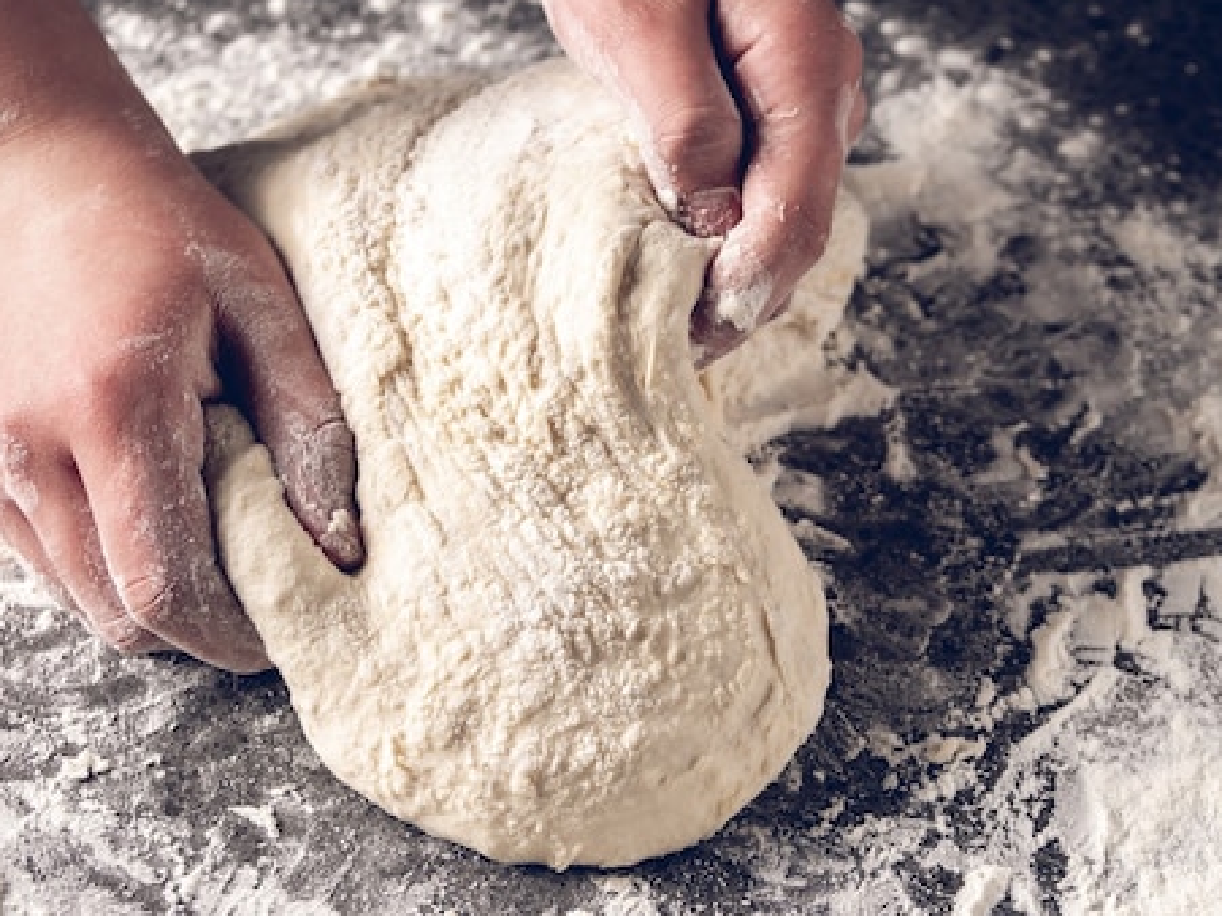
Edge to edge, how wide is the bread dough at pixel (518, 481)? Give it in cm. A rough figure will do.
About 17 centimeters, judging by the image.
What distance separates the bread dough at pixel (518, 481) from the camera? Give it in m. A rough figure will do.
Around 0.69 meters.
